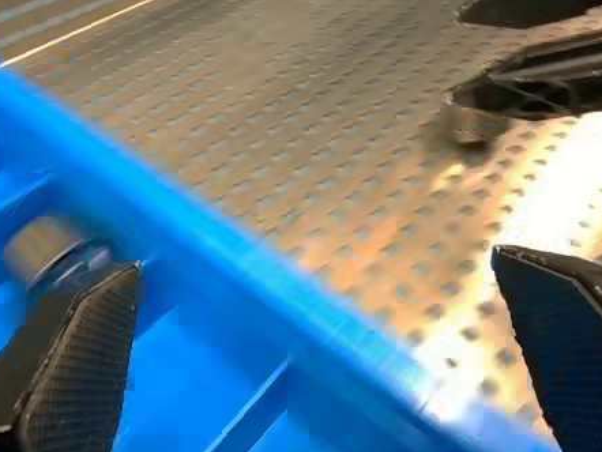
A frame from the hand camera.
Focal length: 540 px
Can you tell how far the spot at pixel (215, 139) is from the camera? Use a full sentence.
The camera is separated from the spot at pixel (215, 139) by 0.319 metres.
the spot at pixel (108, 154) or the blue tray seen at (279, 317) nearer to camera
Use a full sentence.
The spot at pixel (108, 154) and the blue tray seen at (279, 317) differ in depth, and the closer of them is the blue tray seen at (279, 317).
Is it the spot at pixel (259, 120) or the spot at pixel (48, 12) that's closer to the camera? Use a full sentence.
Between the spot at pixel (259, 120) and the spot at pixel (48, 12), the one closer to the camera is the spot at pixel (259, 120).
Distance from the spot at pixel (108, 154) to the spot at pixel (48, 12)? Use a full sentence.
The straight-line distance between the spot at pixel (48, 12) and the spot at pixel (108, 154) is 0.275 metres.
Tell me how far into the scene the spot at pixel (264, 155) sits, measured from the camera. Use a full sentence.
Measured from the camera, the spot at pixel (264, 155) is 0.311 metres away.
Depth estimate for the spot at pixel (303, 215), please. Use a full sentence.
The spot at pixel (303, 215) lies at roughly 0.285 metres from the camera.
